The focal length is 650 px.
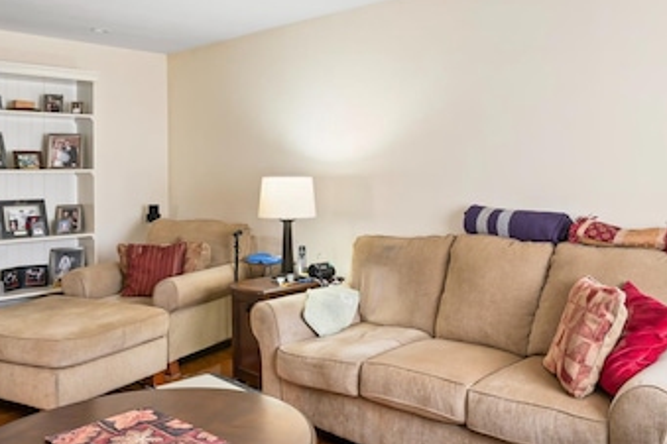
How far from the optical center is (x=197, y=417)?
2.07 meters

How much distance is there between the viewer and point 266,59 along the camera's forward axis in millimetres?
4822

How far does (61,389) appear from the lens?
3409 millimetres

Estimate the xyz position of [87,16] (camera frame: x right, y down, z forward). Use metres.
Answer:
(-1.55, -1.29, 4.47)

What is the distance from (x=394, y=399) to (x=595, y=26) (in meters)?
1.97

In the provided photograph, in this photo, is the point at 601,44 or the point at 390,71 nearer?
the point at 601,44

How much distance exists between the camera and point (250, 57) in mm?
4951

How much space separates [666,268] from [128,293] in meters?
3.41

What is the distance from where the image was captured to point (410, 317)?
338 cm

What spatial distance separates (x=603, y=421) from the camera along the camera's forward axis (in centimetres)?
205

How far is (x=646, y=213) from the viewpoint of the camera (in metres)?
2.91

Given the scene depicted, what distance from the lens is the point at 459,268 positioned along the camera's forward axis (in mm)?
3257

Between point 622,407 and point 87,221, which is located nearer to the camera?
point 622,407

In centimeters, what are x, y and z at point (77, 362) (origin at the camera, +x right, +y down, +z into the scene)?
(-134, 75, 347)

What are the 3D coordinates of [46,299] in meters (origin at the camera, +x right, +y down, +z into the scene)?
(-1.83, 0.51, 4.31)

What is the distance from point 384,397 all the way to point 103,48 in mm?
3940

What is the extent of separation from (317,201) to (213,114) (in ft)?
4.52

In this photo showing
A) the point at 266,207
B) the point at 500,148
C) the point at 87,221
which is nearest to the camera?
the point at 500,148

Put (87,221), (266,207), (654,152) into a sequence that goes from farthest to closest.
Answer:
1. (87,221)
2. (266,207)
3. (654,152)

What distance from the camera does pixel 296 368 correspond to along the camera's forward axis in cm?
305

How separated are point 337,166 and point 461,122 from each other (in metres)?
1.00

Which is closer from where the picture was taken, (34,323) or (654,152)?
(654,152)

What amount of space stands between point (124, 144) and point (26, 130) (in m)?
0.71
